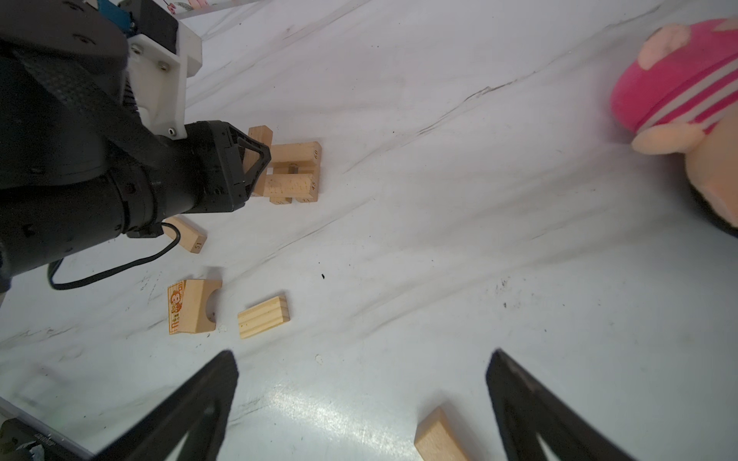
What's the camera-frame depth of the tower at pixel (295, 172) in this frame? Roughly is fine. 0.35 metres
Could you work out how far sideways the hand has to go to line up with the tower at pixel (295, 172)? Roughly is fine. left by 0.08 metres
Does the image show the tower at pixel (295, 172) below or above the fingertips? above
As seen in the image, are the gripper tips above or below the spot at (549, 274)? below
